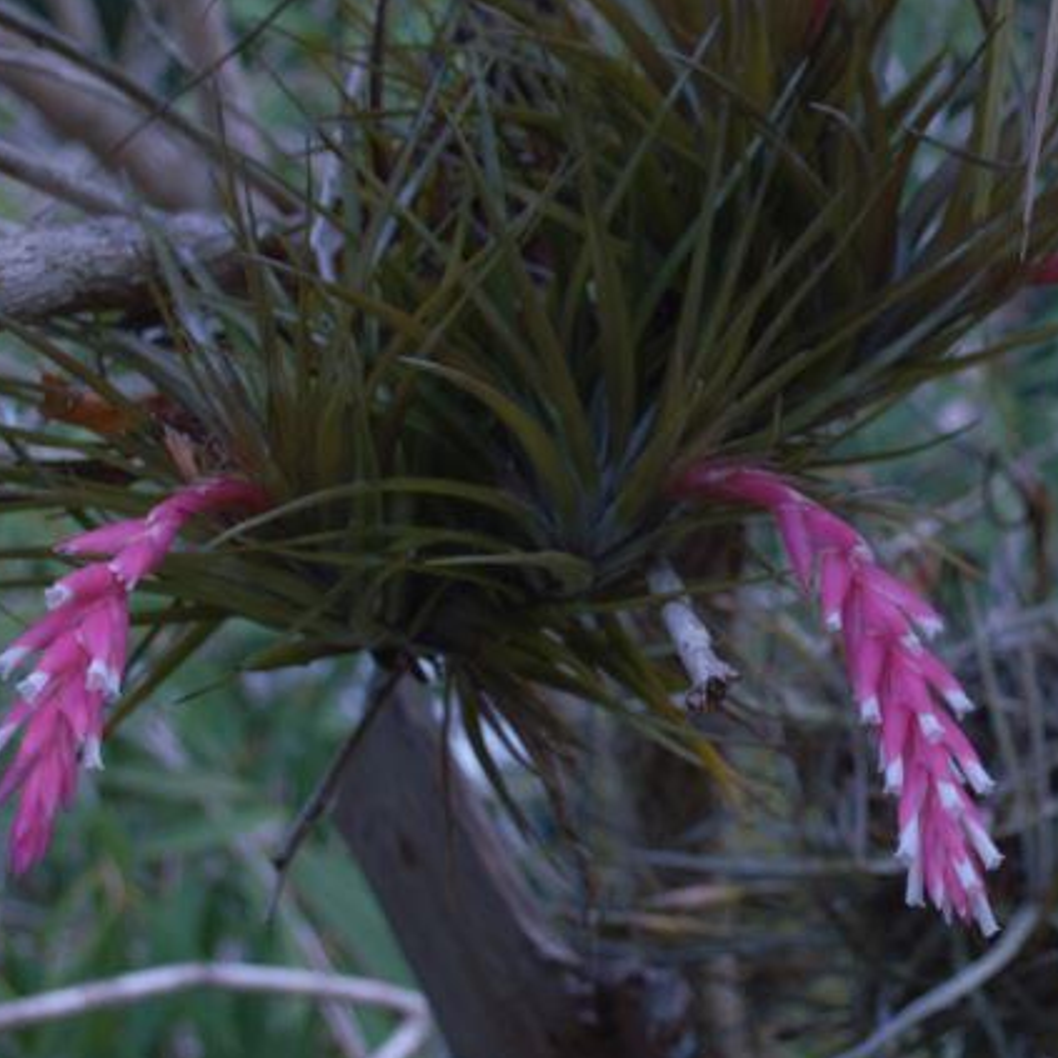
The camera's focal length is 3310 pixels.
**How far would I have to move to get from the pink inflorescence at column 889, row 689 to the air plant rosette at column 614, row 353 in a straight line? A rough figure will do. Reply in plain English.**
Somewhere around 122 mm.

